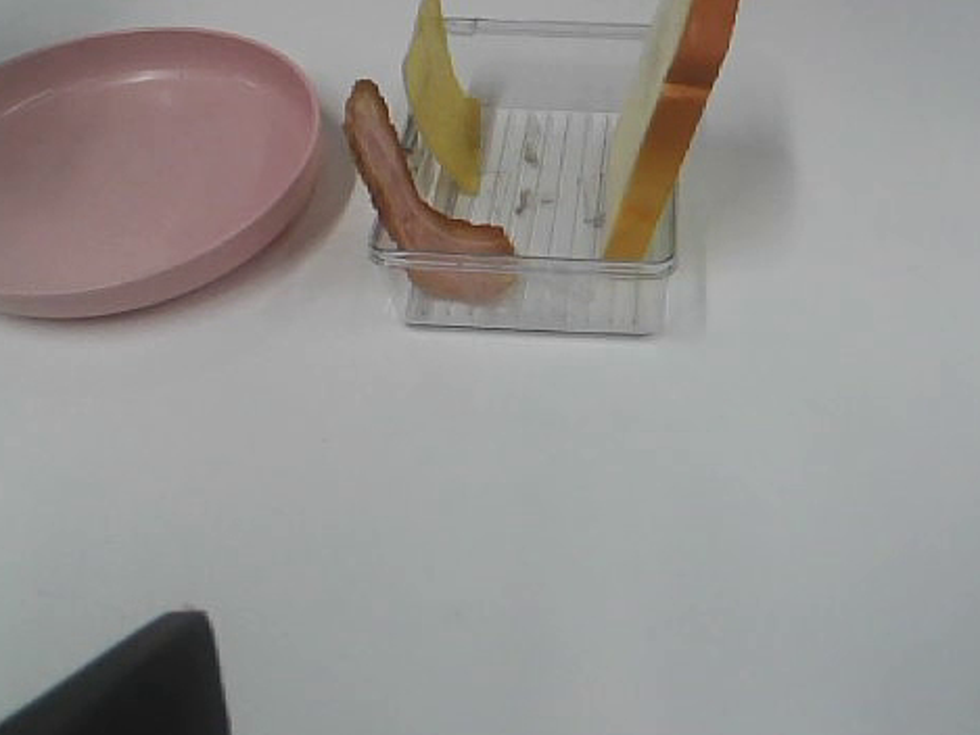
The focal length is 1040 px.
In the tool frame, the up-or-down offset from the tool line to the bread located at column 686, row 44 is 2 inches up.
Relative to the camera, the bread located at column 686, row 44 sits at a depth of 16 inches.
